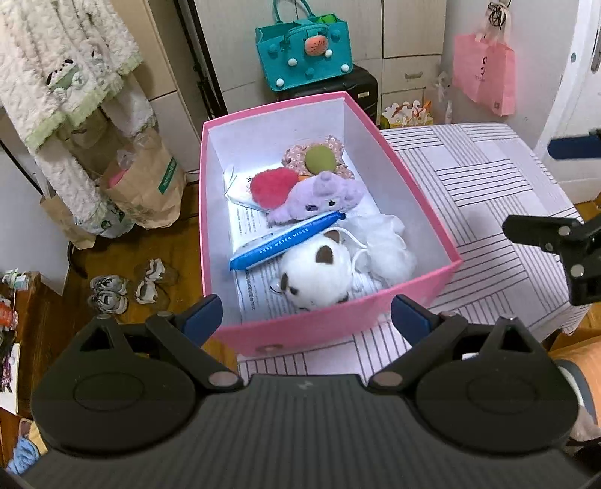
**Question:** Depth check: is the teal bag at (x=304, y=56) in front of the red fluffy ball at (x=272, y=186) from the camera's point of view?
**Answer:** No.

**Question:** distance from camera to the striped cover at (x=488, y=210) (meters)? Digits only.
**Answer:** 0.350

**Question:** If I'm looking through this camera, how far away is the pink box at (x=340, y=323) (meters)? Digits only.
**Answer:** 0.224

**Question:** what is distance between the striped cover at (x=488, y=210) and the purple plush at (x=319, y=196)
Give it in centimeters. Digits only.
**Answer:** 26.4

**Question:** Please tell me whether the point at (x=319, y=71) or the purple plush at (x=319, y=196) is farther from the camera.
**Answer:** point at (x=319, y=71)

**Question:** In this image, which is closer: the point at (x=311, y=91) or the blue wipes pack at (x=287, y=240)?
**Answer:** blue wipes pack at (x=287, y=240)

